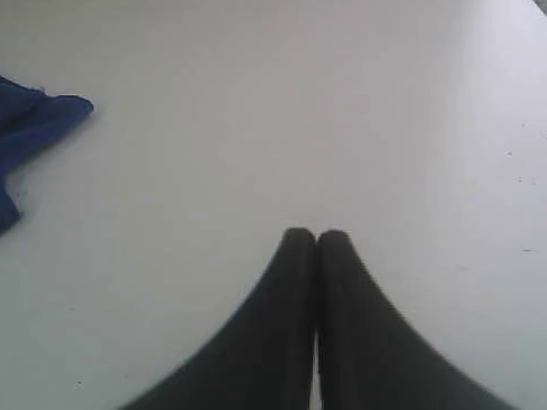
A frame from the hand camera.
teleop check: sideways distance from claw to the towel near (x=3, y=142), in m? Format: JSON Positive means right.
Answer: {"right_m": -0.200}
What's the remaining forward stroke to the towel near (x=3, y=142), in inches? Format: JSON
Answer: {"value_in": 9.4}
